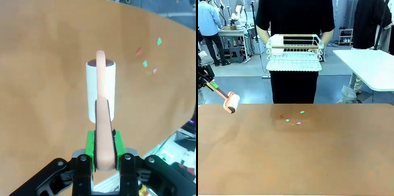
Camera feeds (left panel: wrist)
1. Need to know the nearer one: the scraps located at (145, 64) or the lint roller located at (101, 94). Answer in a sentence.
Comparing the scraps located at (145, 64) and the lint roller located at (101, 94), the smaller distance from the camera belongs to the lint roller.
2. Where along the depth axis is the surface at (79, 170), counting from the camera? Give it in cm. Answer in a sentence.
The surface at (79, 170) has a depth from the camera of 8.8cm.
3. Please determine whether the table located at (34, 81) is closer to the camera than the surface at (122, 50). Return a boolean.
True
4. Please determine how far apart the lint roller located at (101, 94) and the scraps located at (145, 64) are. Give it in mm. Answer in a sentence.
The estimated distance from the scraps located at (145, 64) to the lint roller located at (101, 94) is 358mm.
